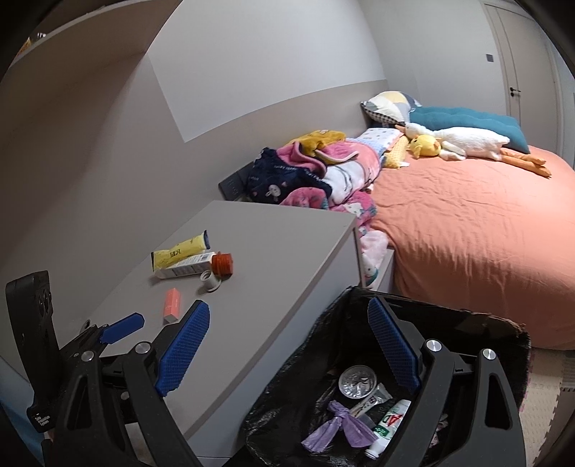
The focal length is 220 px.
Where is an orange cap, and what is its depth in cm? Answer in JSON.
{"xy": [222, 263], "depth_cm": 35.0}
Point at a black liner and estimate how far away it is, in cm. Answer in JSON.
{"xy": [323, 331], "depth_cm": 34.9}
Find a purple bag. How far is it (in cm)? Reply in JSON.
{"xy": [338, 428], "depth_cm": 30.1}
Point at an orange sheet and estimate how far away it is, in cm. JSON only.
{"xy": [467, 234], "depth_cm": 59.1}
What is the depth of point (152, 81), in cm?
41.7
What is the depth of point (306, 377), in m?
0.329
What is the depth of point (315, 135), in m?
0.887
